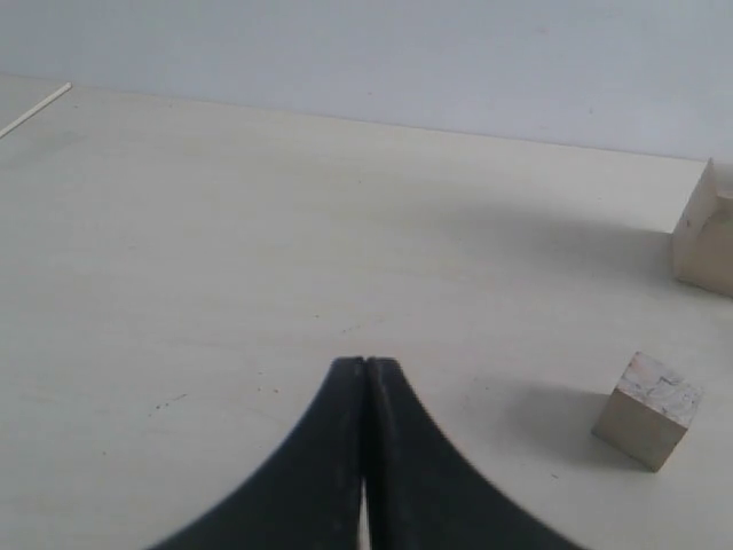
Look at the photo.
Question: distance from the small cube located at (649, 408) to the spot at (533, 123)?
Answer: roughly 16.8 in

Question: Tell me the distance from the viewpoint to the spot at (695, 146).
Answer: roughly 26.0 in

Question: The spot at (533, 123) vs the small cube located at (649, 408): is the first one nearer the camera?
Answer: no

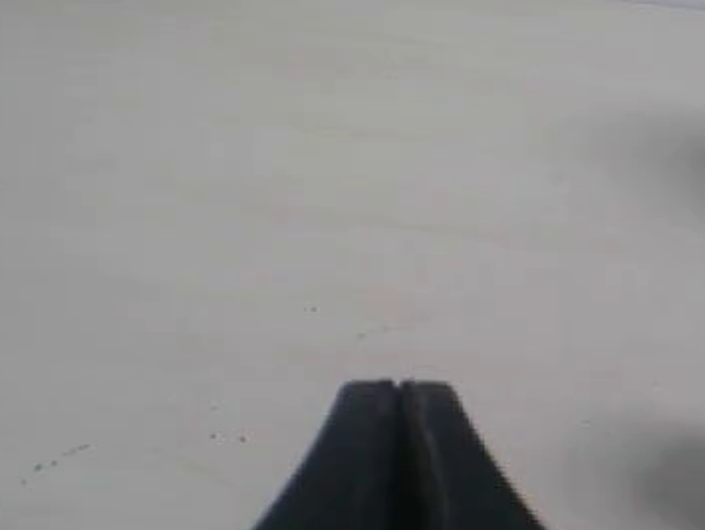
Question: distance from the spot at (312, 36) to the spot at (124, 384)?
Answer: roughly 11.1 in

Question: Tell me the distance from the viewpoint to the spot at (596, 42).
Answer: roughly 23.2 in

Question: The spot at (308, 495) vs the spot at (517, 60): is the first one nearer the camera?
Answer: yes

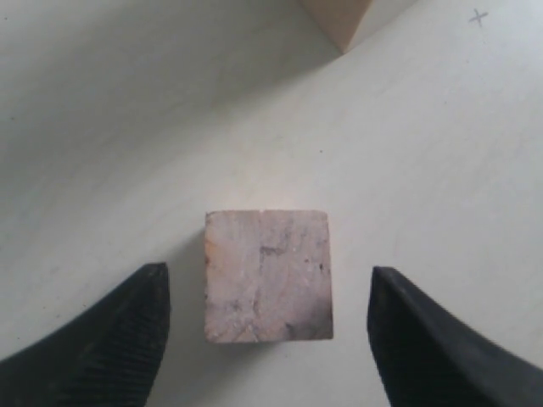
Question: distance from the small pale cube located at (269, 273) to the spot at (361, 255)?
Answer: roughly 2.2 in

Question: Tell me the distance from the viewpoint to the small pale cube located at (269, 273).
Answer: roughly 5.0 in

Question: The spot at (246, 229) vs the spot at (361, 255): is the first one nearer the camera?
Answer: yes

